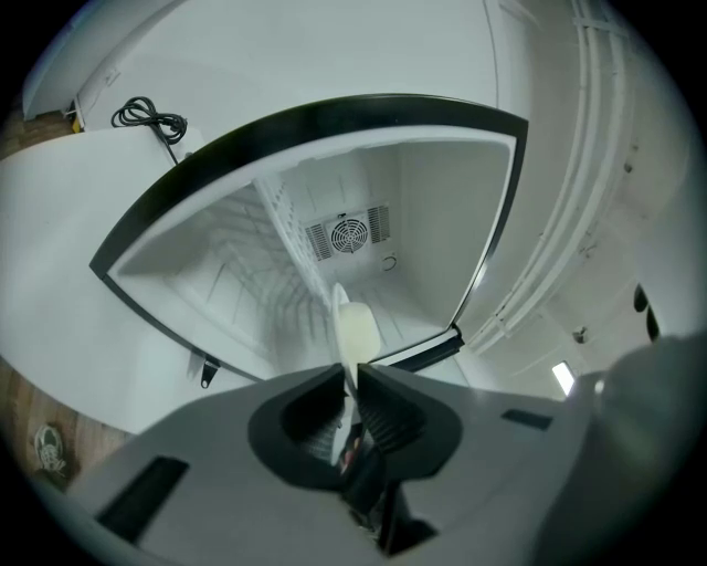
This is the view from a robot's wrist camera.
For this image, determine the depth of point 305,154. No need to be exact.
~8 centimeters
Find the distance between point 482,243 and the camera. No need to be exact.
~19 centimeters
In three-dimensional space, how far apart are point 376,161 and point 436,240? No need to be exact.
~18 centimeters
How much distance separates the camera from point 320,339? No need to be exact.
~38 centimeters
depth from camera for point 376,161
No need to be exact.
~26 centimeters
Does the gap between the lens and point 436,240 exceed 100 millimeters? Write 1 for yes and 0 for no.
1
